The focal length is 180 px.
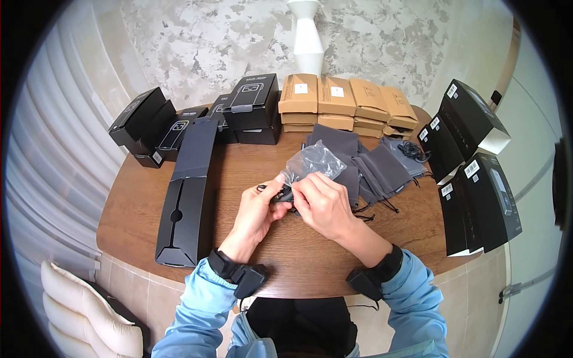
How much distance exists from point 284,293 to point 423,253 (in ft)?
0.962

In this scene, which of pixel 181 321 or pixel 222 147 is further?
pixel 222 147

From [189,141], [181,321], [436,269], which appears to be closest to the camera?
[181,321]

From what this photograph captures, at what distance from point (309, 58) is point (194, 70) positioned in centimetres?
98.4

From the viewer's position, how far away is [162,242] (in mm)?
263

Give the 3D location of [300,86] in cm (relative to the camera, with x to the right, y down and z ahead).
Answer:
(3.1, -23.7, 40.1)

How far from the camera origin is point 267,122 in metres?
0.394

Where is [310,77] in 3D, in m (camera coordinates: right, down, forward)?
(0.061, -0.286, 0.426)

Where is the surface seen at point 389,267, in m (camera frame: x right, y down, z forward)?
(0.154, 0.127, 0.225)

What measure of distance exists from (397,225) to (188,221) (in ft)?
1.344

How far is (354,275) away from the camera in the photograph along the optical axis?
24.9 cm

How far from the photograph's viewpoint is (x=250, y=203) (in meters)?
0.271

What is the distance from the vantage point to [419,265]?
22.4 cm

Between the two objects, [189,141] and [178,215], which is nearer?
[178,215]

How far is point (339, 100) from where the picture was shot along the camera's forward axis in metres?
0.384

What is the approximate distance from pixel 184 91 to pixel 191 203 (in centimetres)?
160.3

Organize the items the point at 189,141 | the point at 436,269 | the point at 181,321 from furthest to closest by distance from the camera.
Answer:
1. the point at 189,141
2. the point at 436,269
3. the point at 181,321

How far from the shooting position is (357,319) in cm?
76.4

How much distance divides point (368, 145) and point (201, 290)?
0.486 meters

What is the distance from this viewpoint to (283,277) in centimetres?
29.4

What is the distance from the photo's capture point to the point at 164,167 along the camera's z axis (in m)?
0.450

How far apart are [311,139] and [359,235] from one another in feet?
0.839

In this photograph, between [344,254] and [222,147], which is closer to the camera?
[344,254]
